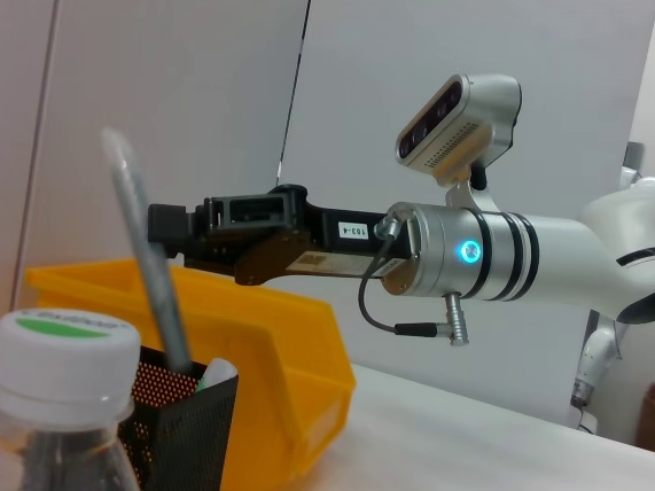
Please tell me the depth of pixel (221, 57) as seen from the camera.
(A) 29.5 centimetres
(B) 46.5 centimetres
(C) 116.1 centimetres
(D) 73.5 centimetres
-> D
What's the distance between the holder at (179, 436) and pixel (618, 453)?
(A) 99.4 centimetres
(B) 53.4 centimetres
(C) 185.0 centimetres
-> B
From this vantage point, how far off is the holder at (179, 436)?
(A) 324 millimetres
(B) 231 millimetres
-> A
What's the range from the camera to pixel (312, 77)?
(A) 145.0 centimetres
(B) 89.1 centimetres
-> B
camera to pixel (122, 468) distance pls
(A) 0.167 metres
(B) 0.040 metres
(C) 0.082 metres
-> A
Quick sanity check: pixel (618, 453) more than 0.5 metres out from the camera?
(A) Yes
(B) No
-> A
